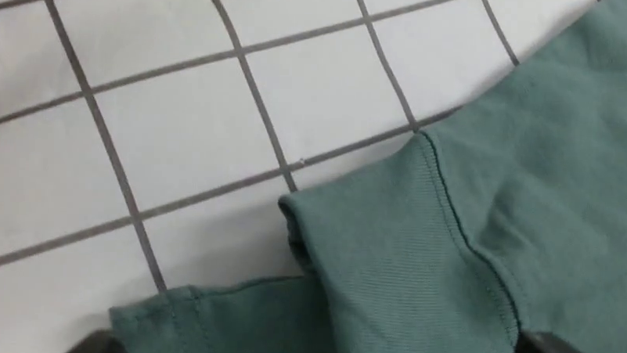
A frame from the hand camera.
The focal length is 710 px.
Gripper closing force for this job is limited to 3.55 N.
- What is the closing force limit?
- 3.55 N
- How far back from the lens is point [2, 23]? Reply in plain English.
- The camera is 21.1 cm from point [2, 23].
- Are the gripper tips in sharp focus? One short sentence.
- No, the dark tips at the bottom edge look blurry.
- Give the depth of point [214, 189] relative to the camera. Reply in plain English.
- Its depth is about 21.0 cm.
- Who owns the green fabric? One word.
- Unknown
- point [329, 298] or point [380, 94] nearer to camera
Reply in plain English.
- Point [329, 298] is in front.
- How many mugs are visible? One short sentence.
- There are no mugs in view.
- What depth would a depth sensor at the camera report for the spot at [398, 289]? Reply in plain English.
- 19.4 cm from the camera.
